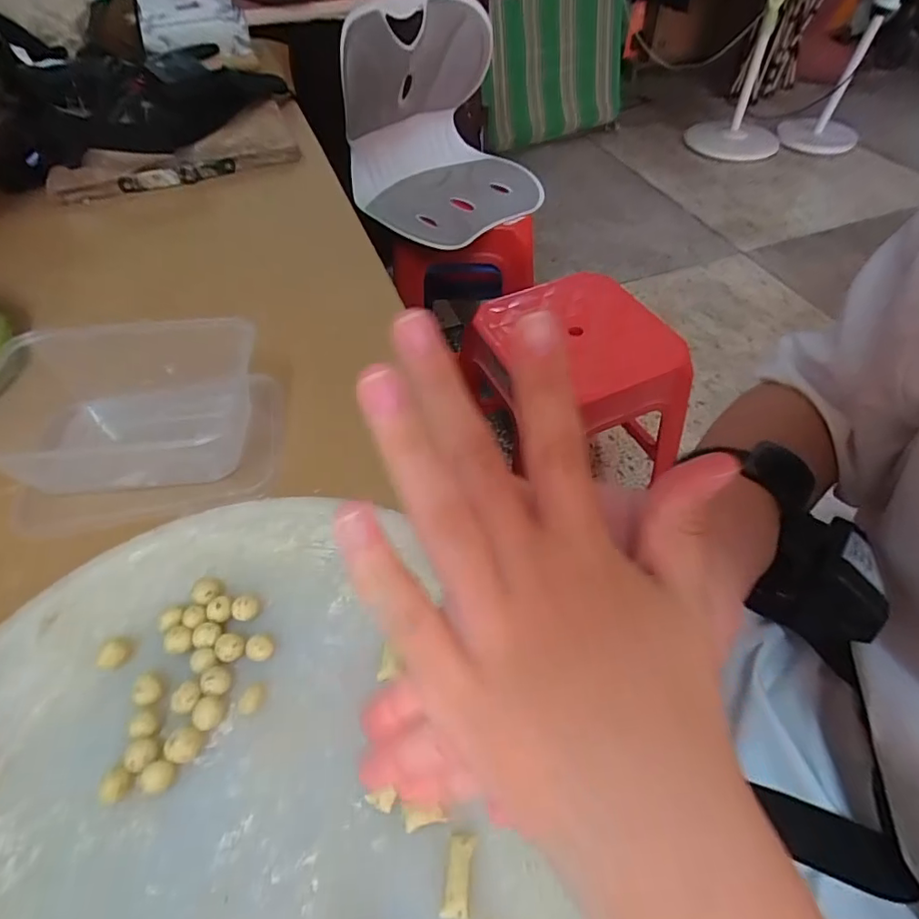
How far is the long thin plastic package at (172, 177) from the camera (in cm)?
66.3
